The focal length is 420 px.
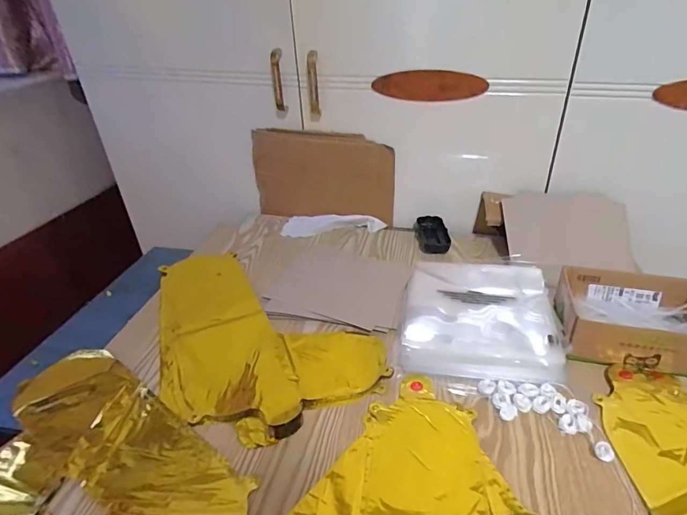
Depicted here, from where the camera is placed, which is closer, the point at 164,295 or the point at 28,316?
the point at 164,295

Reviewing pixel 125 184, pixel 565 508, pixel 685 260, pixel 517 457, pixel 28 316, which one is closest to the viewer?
pixel 565 508

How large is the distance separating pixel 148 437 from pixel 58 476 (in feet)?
0.27

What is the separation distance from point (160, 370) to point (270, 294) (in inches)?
7.29

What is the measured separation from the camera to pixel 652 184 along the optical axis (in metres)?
0.75

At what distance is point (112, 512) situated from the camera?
1.356 ft

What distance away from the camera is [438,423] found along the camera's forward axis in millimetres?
466

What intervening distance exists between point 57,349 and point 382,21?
0.72 metres

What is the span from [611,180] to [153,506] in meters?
0.85

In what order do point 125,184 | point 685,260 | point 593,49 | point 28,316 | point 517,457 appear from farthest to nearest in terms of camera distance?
1. point 125,184
2. point 28,316
3. point 685,260
4. point 593,49
5. point 517,457

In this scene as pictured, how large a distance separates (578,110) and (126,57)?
3.162 feet

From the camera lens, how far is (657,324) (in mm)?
550

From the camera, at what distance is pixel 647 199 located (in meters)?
0.76

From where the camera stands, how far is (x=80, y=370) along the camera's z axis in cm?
57.0

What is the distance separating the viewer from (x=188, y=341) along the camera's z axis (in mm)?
616

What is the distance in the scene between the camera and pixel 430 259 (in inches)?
29.49

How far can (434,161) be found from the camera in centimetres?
79.0

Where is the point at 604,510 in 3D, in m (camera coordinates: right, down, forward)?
(0.248, 0.241, 0.379)

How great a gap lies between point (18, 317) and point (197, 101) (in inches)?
24.11

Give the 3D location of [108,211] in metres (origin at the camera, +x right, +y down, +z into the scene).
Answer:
(-0.567, -0.112, 1.084)

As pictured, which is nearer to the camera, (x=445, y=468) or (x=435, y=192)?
(x=445, y=468)

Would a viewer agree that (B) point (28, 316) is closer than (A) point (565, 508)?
No

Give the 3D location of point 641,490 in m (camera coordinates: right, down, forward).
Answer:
(0.293, 0.229, 0.389)
